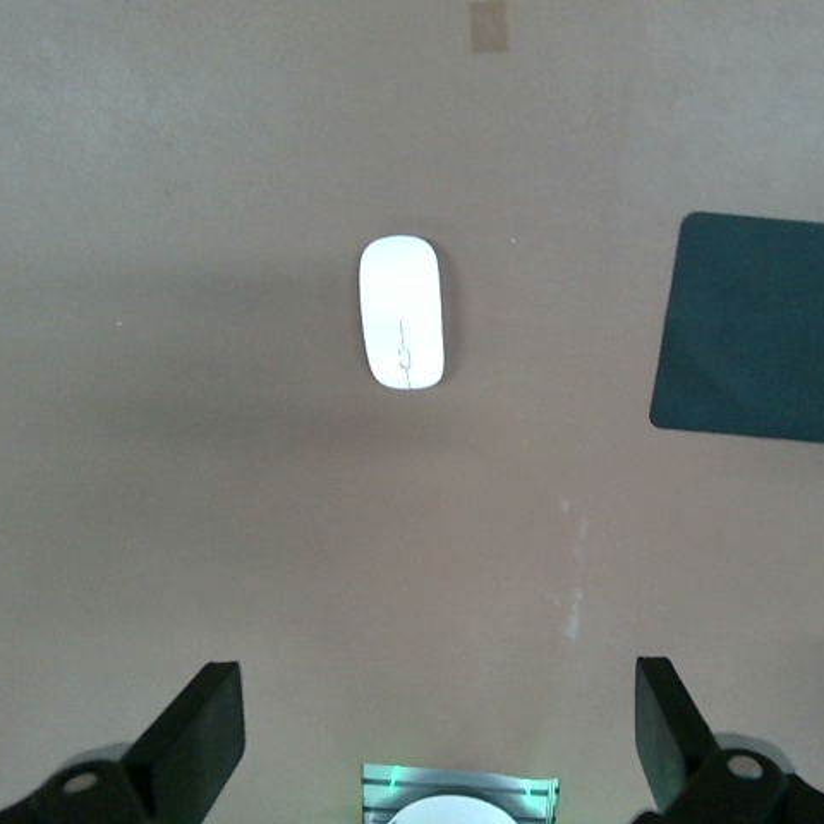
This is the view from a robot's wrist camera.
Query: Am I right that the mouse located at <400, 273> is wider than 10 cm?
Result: no
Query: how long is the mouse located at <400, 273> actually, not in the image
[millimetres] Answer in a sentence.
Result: Along its longest axis, the mouse located at <400, 273> measures 112 mm.
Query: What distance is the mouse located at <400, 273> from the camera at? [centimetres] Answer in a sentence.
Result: The camera is separated from the mouse located at <400, 273> by 47.5 cm.
